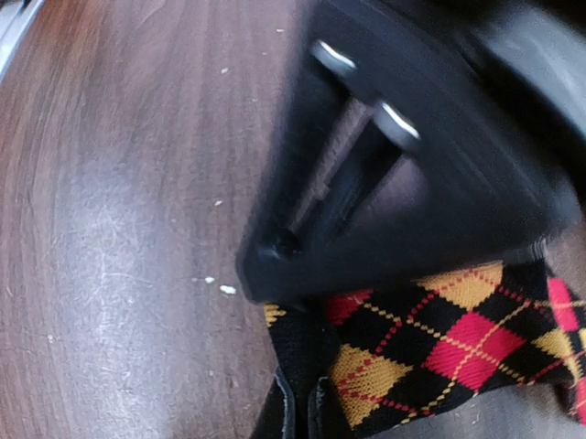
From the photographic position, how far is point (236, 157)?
0.121 meters

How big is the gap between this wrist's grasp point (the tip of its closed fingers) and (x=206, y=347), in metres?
0.034

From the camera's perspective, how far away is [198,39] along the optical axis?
0.463ft

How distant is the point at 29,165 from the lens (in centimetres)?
9.9

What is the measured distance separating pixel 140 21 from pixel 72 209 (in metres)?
0.118

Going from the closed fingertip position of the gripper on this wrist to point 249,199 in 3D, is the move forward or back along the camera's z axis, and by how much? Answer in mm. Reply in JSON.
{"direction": "forward", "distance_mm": 24}

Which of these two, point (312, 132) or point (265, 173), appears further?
point (265, 173)

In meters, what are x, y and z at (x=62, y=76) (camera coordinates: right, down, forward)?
(-0.121, -0.073, 0.116)

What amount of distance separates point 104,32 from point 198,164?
111 millimetres

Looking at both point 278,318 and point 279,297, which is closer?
point 279,297

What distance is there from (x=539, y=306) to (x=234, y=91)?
18.2cm

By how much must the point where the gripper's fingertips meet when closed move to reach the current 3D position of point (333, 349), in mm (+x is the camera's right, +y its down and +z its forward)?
(10, -11, 5)

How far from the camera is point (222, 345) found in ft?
0.315

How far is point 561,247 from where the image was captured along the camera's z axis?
153mm

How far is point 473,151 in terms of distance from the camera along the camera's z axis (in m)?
0.029

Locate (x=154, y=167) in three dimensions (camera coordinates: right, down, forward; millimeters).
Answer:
(-56, -20, 112)

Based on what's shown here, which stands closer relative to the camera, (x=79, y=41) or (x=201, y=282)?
(x=201, y=282)

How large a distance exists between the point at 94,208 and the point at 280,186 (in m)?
0.079

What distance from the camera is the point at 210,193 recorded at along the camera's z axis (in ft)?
0.373

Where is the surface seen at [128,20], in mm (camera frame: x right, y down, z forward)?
(-99, -116, 138)

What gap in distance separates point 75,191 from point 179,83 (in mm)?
68

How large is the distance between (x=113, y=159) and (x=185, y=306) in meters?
0.066

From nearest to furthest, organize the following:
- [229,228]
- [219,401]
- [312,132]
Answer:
[312,132] < [219,401] < [229,228]

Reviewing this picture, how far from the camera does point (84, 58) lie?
12.3cm

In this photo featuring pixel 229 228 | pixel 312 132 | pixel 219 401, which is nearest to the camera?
pixel 312 132

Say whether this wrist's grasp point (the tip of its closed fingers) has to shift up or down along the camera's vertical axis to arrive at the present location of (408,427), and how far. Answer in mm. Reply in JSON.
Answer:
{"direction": "down", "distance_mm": 28}

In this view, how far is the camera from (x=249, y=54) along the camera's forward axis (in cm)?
14.4
